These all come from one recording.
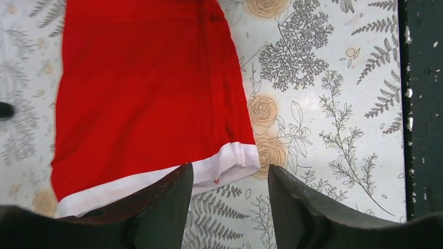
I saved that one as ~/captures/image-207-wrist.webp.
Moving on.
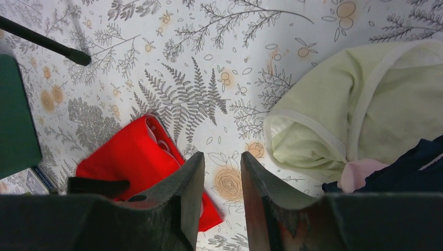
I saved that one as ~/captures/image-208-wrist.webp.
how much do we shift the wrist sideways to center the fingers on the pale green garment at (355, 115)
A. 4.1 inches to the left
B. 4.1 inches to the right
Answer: B
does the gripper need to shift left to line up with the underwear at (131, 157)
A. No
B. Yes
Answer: B
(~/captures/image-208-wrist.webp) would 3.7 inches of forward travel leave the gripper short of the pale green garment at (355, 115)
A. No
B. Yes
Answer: A
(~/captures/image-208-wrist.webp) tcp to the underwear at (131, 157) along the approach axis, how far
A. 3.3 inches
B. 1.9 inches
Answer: A
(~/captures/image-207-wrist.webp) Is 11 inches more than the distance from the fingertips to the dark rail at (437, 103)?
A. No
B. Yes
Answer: B
